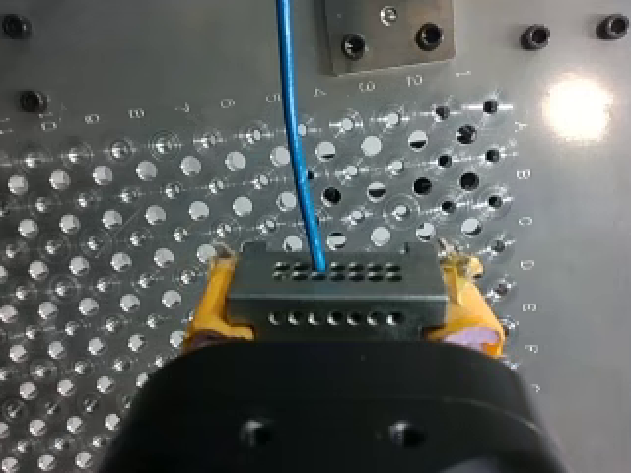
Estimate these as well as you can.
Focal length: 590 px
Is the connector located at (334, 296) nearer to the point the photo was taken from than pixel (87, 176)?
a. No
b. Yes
b
